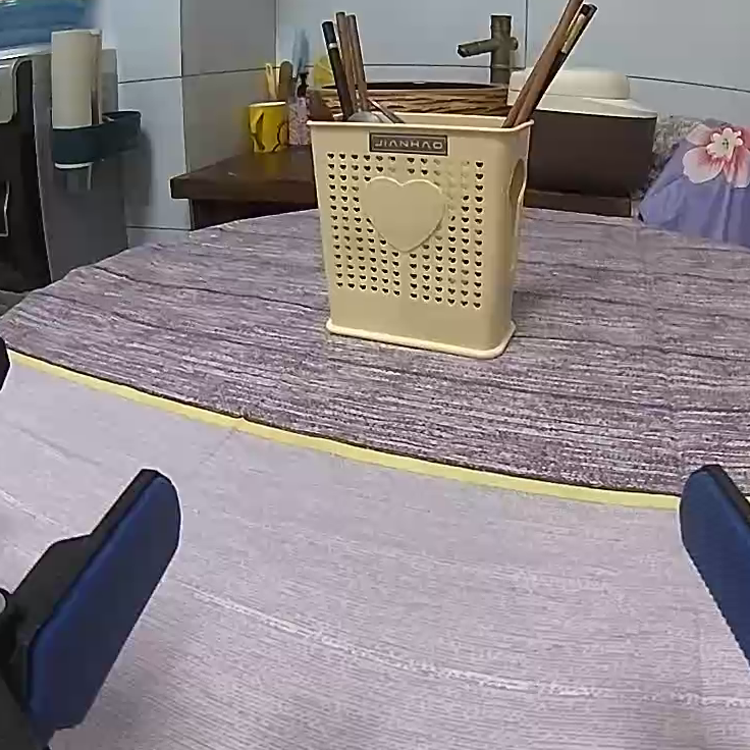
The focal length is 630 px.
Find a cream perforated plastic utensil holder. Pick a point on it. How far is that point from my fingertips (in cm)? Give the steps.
Where the fingertips would meet: at (434, 467), depth: about 12.9 cm
Cream perforated plastic utensil holder: at (425, 199), depth: about 39.2 cm
Forward = object depth - fingertip depth = 39.2 - 12.9 = 26.3 cm
Right of the fingertips: about -0.4 cm
Down from the fingertips: about -9.7 cm
Straight-line distance = sqrt(forward^2 + right^2 + down^2) = sqrt(26.3^2 + (-0.4)^2 + (-9.7)^2) = 28.0 cm
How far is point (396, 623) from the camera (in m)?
0.22
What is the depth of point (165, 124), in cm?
108.7
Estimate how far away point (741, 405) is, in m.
0.35
